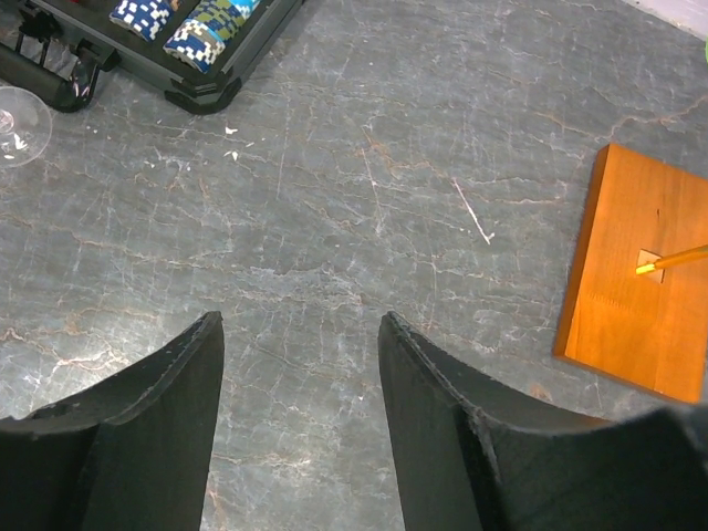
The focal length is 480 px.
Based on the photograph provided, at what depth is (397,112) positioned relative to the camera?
462 millimetres

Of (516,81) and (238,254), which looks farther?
(516,81)

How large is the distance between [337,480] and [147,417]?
0.330 meters

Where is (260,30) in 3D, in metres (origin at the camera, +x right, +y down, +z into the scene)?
(-0.080, -0.201, 0.403)

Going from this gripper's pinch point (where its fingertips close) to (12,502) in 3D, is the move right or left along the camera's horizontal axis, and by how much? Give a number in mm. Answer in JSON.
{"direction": "left", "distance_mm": 17}

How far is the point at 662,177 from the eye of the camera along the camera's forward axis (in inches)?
18.60

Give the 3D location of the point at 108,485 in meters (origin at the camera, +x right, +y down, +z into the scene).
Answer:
(-0.032, 0.029, 0.059)

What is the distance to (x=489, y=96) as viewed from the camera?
0.486 m

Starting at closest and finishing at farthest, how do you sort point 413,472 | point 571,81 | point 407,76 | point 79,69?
point 413,472 → point 79,69 → point 407,76 → point 571,81

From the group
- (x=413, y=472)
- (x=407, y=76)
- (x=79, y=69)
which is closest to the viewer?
(x=413, y=472)

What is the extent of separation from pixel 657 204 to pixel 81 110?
529 millimetres

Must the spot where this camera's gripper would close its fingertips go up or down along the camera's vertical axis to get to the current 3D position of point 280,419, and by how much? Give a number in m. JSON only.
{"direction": "down", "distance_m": 0.104}

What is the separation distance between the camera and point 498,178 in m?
0.464

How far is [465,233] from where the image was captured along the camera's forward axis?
0.443 m

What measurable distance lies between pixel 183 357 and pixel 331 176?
0.347 meters

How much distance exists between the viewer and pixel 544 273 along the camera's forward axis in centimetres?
44.8

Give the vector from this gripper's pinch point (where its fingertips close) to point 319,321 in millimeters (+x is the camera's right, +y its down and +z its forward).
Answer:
(-13, 29, 249)

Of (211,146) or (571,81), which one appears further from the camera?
(571,81)

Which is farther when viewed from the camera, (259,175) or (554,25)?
(554,25)

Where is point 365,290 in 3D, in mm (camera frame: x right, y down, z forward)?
(9, 21, 412)

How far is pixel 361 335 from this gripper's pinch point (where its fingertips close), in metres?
0.257

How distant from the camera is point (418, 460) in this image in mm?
100

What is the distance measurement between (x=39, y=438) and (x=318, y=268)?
365 millimetres

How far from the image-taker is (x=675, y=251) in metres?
0.455

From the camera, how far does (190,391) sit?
10.0cm

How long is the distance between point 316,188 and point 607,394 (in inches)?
12.12
